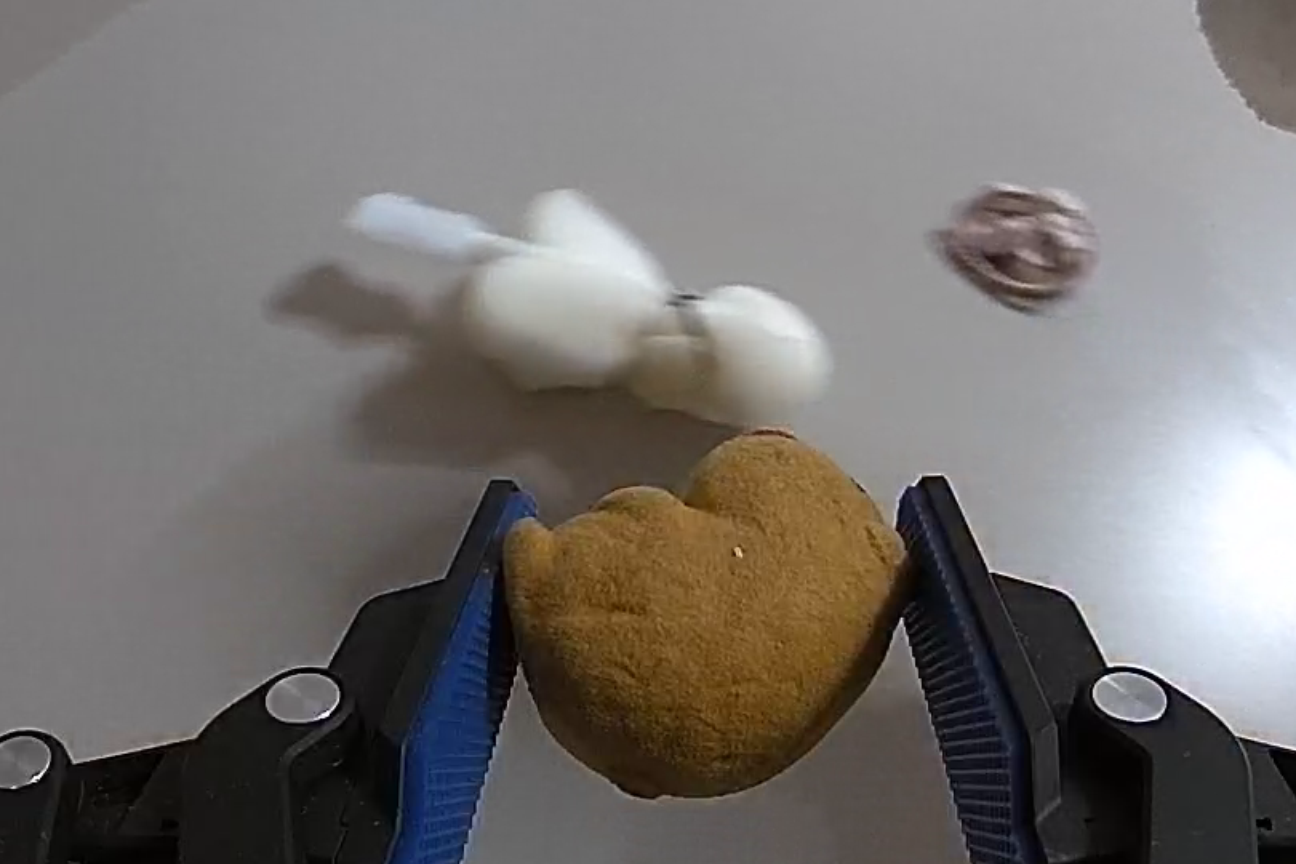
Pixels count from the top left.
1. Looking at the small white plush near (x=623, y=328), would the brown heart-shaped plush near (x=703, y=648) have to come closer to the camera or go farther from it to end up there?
farther
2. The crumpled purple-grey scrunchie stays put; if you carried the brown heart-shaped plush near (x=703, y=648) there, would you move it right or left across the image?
right
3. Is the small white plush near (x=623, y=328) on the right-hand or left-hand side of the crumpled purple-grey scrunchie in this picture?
left
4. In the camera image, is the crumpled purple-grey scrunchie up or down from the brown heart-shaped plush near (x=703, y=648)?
up
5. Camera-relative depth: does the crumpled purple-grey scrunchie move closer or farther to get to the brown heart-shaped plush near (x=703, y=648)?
closer
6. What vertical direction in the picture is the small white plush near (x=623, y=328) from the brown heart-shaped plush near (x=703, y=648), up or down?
up
